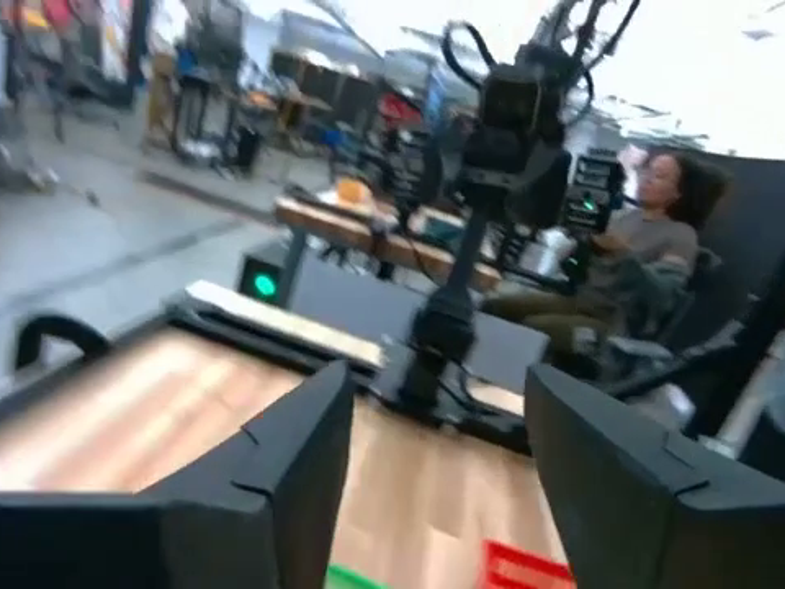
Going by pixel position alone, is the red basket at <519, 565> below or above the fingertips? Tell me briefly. In the shot, the red basket at <519, 565> is below the fingertips.
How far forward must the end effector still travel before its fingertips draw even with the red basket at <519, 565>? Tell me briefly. 25.0cm.
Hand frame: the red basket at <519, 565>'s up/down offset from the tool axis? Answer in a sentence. Shift 31.3cm down to line up.
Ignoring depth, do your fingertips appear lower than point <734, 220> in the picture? Yes.
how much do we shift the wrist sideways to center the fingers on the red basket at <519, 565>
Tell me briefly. 9.3cm to the right, approximately.
